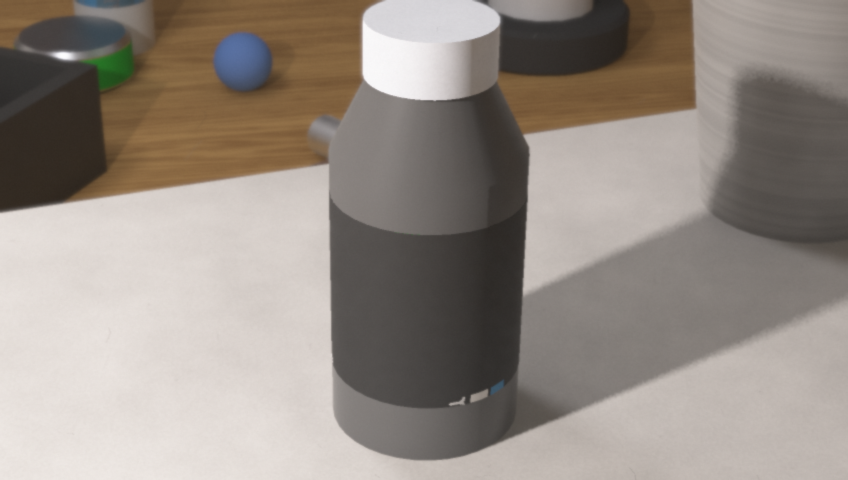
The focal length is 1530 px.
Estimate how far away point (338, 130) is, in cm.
34.5
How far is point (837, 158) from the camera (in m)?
0.443
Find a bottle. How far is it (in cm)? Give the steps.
Pixel: (427, 236)
Endpoints: (329, 230), (525, 230)
Span in pixels = 525 − 329 = 196 px
Physical span ≈ 4.5 cm
Distance = focal length × physical span ÷ span in pixels = 1530 × 4.5 ÷ 196 = 35.1 cm
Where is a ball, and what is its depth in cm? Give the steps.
Pixel: (243, 61)
Endpoints: (243, 32), (243, 90)
Span in pixels = 90 − 32 = 58 px
Physical span ≈ 4.2 cm
Distance = focal length × physical span ÷ span in pixels = 1530 × 4.2 ÷ 58 = 110.8 cm
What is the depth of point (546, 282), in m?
0.437
